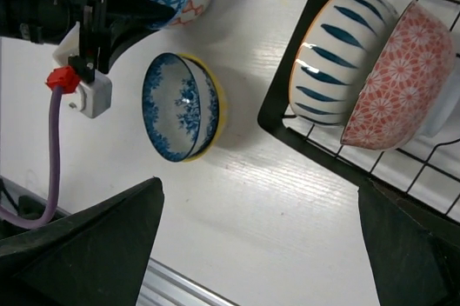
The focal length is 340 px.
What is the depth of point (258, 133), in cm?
40.0
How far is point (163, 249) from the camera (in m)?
0.498
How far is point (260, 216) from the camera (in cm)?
40.8
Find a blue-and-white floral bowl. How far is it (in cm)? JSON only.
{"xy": [183, 119], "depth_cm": 42.6}
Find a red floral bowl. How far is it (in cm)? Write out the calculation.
Pixel: (414, 67)
Edge pixels: (369, 148), (439, 20)
Size in the image = sqrt((439 - 369)^2 + (148 - 20)^2) = 146 px
Real size: about 9.6 cm
Depth = focal length * real size / size in the image = 340 * 9.6 / 146 = 22.4 cm
